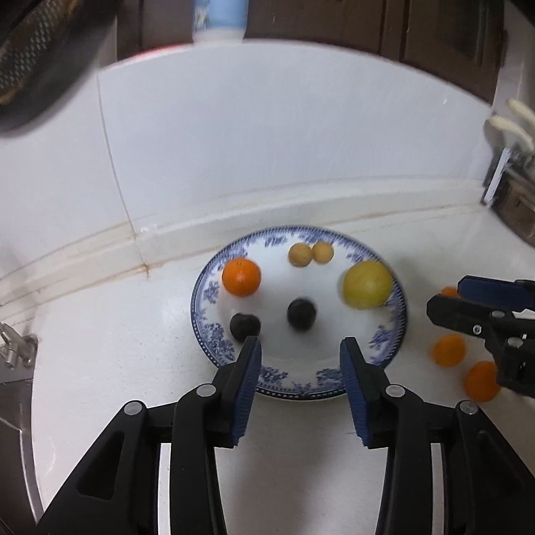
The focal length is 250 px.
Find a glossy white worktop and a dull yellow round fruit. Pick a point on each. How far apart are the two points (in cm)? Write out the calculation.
Glossy white worktop: pixel (98, 329), depth: about 21.1 cm
Dull yellow round fruit: pixel (367, 284), depth: about 22.7 cm
Difference in the image plane: about 29.2 cm
Depth difference = 22.7 - 21.1 = 1.6 cm
Straight-line distance = sqrt(difference in the image plane^2 + depth difference^2) = sqrt(29.2^2 + 1.6^2) = 29.2 cm
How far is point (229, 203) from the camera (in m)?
0.29
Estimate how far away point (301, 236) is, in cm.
31.8
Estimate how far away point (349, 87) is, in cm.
23.5
